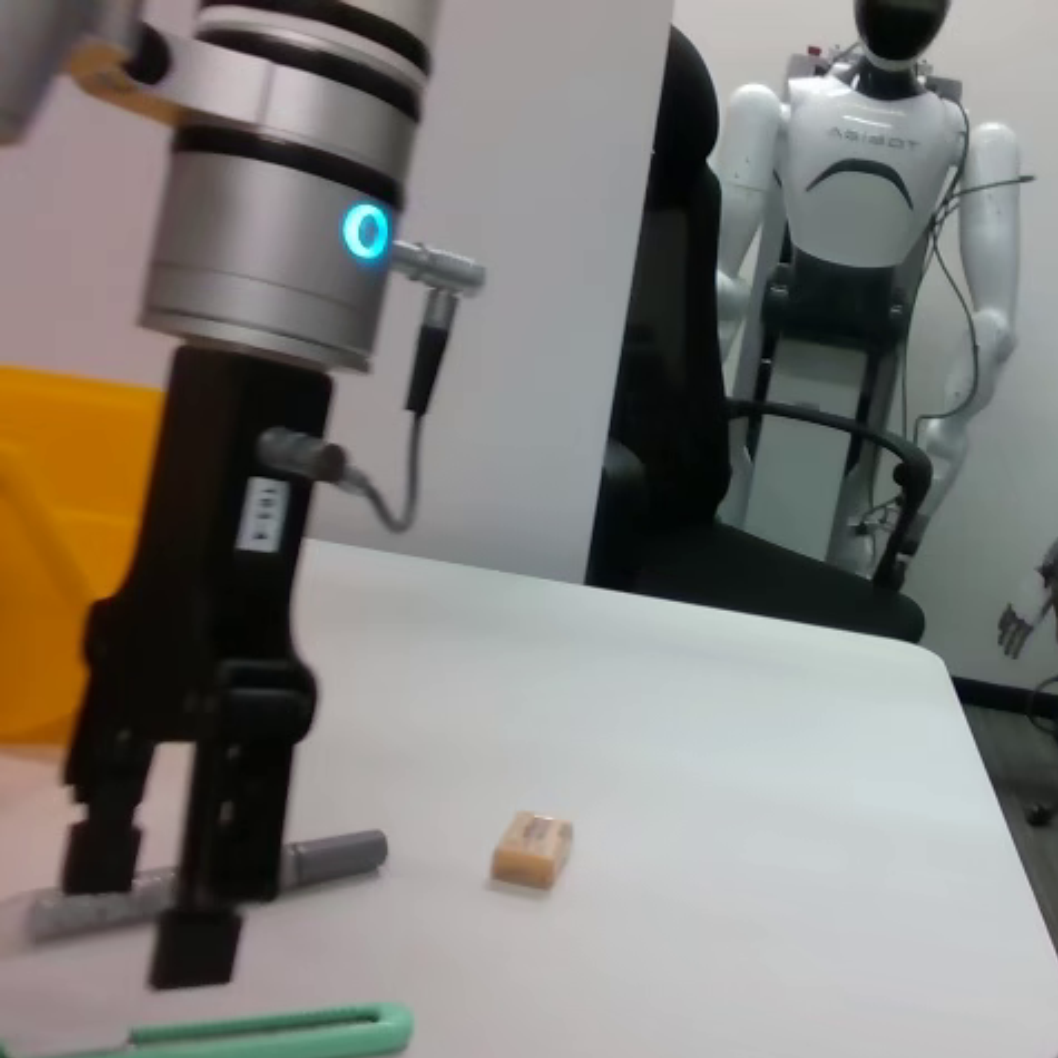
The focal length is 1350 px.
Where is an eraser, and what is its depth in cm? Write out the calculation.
Position in the image: (531, 851)
Edge pixels: (500, 843), (566, 857)
Span in pixels = √((566 − 500)² + (857 − 843)²) = 67 px
Real span ≈ 2.3 cm
Depth = focal length × real span / span in pixels = 1350 × 2.3 / 67 = 46.3 cm
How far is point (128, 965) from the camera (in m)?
0.400
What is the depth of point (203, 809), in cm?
30.1
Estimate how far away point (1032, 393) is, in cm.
281.6
